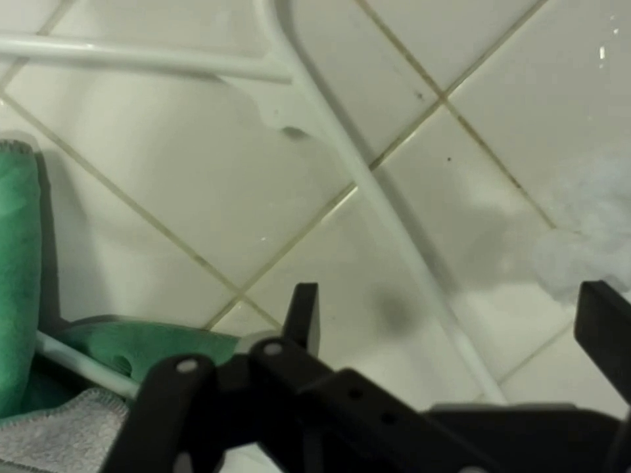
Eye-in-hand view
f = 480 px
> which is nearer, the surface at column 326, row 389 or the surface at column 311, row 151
The surface at column 326, row 389.
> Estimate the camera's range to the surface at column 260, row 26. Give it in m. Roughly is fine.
0.17 metres.
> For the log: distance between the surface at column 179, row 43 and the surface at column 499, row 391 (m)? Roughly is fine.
0.19 metres.
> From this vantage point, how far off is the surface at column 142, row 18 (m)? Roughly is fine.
0.17 metres.
